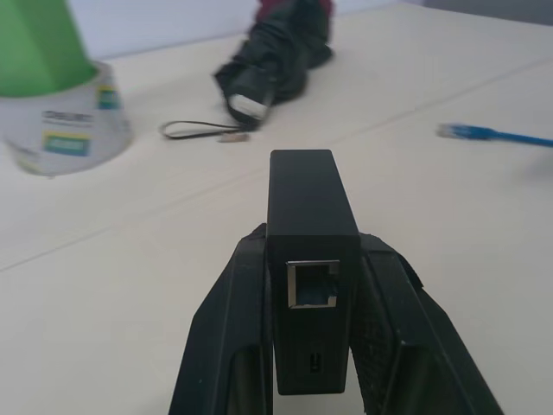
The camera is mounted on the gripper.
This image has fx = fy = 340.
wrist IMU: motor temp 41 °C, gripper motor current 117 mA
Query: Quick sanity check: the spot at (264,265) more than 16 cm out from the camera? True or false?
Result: false
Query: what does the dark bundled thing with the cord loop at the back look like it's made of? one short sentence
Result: It looks like it's made of fabric.
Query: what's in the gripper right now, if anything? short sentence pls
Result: It's holding a small black block with a square metal-rimmed port.
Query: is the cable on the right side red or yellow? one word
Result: Blue
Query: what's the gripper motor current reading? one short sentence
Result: The gripper motor current is 117 mA.
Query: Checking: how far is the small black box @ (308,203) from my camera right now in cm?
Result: approximately 7.9 cm
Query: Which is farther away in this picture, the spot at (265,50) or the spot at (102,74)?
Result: the spot at (265,50)
